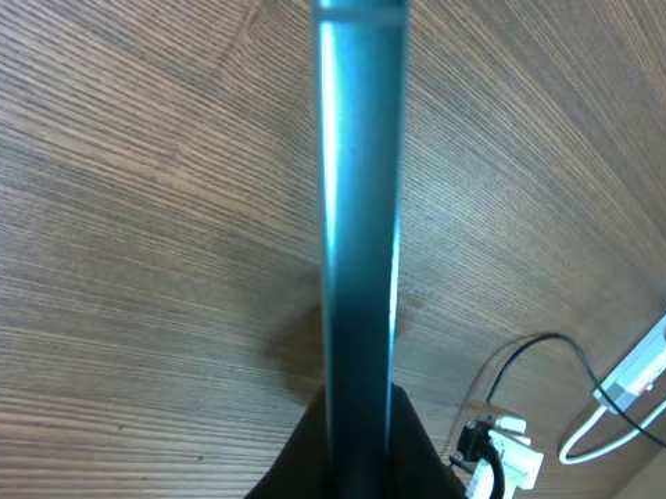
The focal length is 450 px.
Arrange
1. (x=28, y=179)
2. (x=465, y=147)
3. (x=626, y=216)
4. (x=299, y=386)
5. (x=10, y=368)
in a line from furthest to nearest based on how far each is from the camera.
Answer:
(x=626, y=216) > (x=299, y=386) > (x=465, y=147) > (x=10, y=368) > (x=28, y=179)

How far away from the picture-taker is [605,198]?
0.333 m

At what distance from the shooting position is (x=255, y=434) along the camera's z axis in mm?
313

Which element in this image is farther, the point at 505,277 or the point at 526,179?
the point at 505,277

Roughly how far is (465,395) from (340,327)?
378 mm

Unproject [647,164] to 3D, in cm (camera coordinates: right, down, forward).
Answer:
(24.4, -6.6, 33.2)

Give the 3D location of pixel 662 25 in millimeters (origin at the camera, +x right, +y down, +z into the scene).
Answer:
(207, -141, 268)

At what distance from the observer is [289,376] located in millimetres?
296

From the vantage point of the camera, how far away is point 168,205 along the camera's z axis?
8.30 inches

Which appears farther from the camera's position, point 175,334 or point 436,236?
point 436,236

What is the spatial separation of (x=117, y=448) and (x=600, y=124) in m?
0.368

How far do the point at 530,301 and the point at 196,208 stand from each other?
27.7 centimetres

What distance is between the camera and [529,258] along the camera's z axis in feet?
1.091

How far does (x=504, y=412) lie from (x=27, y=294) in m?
0.259

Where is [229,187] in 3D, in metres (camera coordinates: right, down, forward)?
(-0.049, -0.029, 0.217)

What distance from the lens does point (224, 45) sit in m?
0.186

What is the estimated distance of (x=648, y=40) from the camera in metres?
0.270

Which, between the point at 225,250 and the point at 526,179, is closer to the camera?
the point at 225,250

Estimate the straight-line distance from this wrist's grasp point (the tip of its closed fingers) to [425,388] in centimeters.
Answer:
29.0

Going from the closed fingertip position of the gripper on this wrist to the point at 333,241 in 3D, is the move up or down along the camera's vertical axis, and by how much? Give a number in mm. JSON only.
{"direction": "up", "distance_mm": 35}

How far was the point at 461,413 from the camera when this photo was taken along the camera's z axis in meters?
0.409

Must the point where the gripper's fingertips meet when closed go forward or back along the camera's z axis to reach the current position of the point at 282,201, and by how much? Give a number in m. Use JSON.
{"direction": "forward", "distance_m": 0.136}

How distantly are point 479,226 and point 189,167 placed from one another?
0.186 meters

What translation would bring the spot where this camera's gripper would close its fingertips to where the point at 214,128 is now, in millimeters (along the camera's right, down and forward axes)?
(-57, -87, 107)

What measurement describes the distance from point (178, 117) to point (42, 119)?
0.160 ft

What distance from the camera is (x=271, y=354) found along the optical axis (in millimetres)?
280

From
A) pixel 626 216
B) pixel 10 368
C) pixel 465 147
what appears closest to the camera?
pixel 10 368
